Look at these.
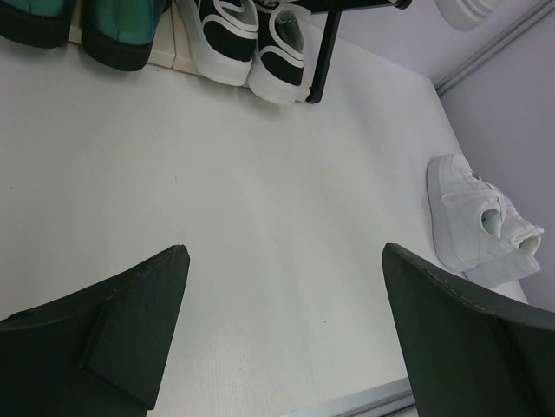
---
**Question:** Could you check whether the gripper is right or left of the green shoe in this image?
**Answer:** right

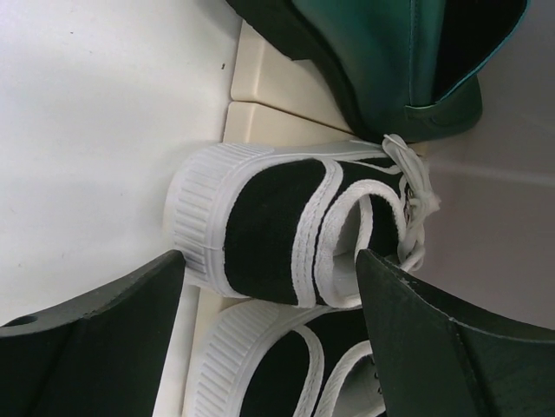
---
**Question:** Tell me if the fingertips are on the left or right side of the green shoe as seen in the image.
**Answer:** left

